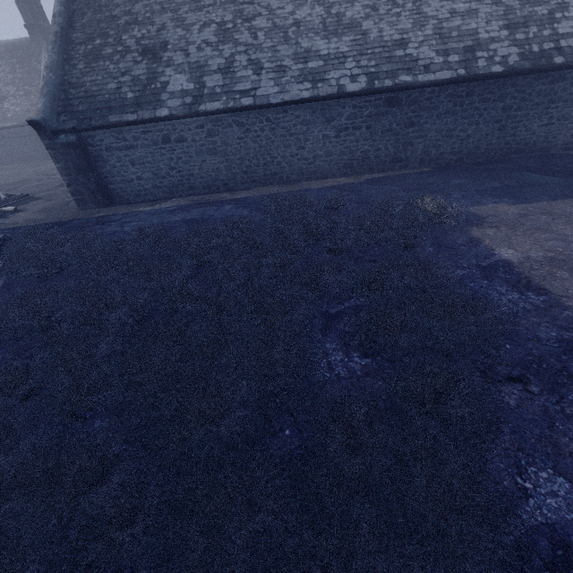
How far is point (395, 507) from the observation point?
7.71 feet

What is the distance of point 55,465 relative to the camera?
3027 millimetres

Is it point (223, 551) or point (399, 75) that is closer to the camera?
point (223, 551)

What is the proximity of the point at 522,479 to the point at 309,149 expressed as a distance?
36.1 feet

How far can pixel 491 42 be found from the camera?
32.4ft

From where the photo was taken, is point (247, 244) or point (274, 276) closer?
point (274, 276)

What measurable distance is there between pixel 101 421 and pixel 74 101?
476 inches

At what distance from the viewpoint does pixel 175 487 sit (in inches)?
110

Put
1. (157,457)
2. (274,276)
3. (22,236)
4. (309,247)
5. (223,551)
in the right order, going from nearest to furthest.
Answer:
(223,551)
(157,457)
(274,276)
(309,247)
(22,236)

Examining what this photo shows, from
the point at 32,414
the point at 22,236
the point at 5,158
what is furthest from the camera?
the point at 5,158

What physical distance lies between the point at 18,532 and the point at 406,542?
3464 millimetres

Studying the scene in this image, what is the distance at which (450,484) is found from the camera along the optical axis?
262 cm

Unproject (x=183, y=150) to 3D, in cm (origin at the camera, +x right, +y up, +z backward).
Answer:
(-392, 519, -1095)

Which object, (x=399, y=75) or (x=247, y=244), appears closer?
(x=247, y=244)

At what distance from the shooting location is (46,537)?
2.63 metres

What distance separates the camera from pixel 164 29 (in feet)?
35.7

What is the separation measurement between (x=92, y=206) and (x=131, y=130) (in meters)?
3.53

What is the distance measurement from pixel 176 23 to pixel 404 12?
8423 mm

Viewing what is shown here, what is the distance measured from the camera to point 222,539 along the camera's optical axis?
2.52m

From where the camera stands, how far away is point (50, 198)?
14.1m

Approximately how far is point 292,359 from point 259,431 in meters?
1.03

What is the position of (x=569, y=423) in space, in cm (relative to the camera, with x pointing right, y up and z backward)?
(313, -151, -317)

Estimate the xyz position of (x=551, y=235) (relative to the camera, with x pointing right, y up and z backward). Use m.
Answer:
(5.87, 1.12, -6.34)
